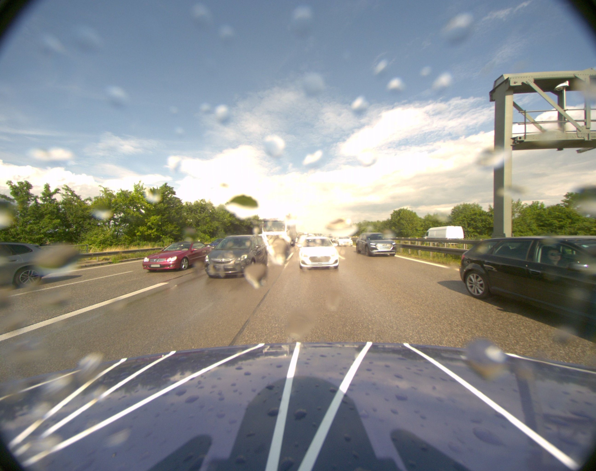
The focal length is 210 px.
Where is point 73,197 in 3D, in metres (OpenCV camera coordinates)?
(-25.24, -4.48, 23.42)

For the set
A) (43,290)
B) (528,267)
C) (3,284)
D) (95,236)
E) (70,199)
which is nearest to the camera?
(528,267)

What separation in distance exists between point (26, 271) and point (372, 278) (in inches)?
478

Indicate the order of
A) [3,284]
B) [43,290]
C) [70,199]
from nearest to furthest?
[3,284]
[43,290]
[70,199]

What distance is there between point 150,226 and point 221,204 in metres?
25.5

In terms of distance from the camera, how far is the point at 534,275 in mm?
3322

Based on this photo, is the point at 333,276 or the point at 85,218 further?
the point at 85,218

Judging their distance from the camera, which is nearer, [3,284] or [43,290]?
[3,284]

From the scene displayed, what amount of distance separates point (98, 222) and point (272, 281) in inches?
869

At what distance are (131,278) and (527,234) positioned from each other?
4855 cm

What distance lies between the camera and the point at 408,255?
1420 cm

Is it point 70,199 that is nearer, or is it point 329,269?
point 329,269

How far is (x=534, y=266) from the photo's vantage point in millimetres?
3875

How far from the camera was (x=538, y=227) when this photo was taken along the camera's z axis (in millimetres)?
32366

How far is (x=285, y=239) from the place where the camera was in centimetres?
2027

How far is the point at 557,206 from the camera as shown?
3206 centimetres

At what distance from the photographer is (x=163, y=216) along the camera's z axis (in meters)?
27.0

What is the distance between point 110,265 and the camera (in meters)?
13.9

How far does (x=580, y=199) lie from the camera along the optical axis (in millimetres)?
35041

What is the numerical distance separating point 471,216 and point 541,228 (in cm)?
933

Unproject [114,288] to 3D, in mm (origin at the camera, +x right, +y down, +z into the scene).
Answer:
(-6455, 1750, 7314)

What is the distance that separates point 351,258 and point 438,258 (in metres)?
4.86

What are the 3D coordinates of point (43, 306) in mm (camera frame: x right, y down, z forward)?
(-6764, 1801, 5530)
